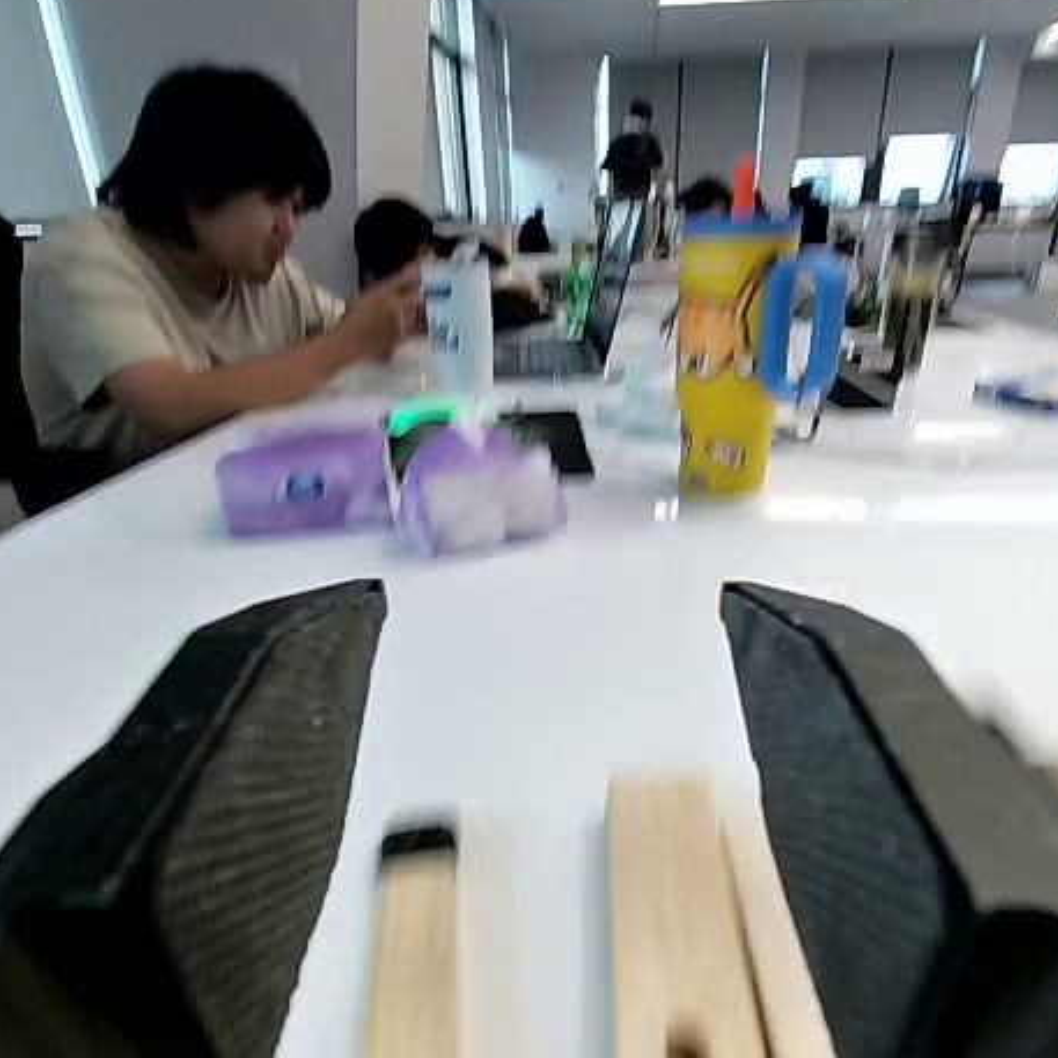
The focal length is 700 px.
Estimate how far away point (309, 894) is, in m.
0.07
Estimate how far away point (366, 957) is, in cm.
21.0
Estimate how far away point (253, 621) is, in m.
0.07
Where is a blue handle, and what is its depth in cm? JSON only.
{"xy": [825, 269], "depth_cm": 44.7}
